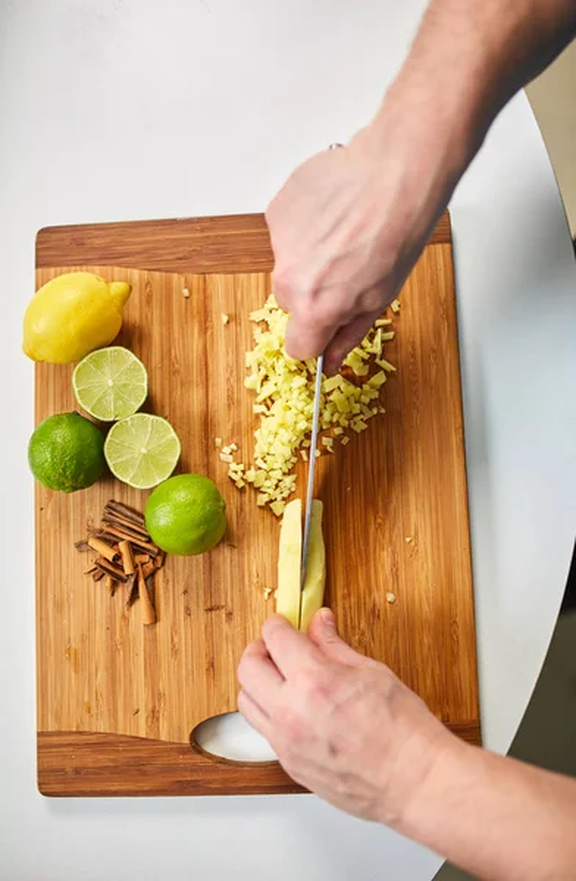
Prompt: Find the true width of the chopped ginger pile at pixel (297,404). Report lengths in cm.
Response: Approximately 8.9 cm.

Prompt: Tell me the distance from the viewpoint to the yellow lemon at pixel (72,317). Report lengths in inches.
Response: Approximately 36.7 in.

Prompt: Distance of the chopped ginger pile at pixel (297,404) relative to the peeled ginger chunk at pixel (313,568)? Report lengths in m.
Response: Approximately 0.118 m.

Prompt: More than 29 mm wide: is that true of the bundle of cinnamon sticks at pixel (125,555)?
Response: Yes.

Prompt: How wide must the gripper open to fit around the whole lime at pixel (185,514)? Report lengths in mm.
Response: Approximately 57 mm.

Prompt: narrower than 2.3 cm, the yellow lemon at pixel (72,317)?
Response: No.

